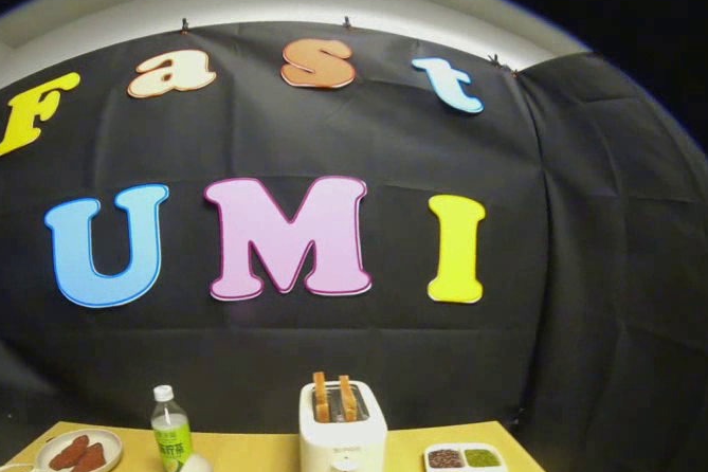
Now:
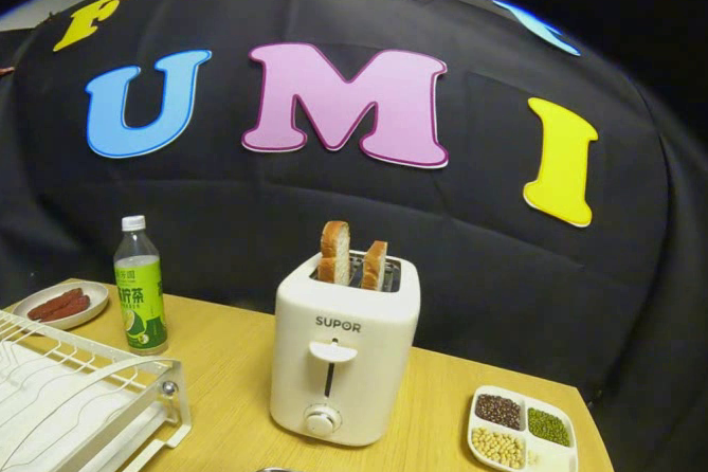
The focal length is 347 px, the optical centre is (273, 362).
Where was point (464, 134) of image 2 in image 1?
[380, 253]
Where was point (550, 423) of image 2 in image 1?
[482, 455]
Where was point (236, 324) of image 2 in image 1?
[242, 445]
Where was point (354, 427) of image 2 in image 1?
out of view
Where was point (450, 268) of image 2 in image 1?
[383, 366]
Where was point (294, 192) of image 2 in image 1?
[259, 332]
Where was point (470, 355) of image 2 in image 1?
[413, 424]
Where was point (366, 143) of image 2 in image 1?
[309, 282]
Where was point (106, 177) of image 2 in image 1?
[83, 324]
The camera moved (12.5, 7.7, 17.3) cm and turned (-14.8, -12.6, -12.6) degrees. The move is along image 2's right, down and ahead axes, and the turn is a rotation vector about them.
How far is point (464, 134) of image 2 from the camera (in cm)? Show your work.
Match in image 1: (380, 253)
Lens distortion: too large to triangulate
Estimated depth ~ 38.0 cm
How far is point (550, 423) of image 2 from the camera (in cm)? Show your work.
Match in image 1: (482, 455)
Lens distortion: too large to triangulate
Estimated depth ~ 32.8 cm
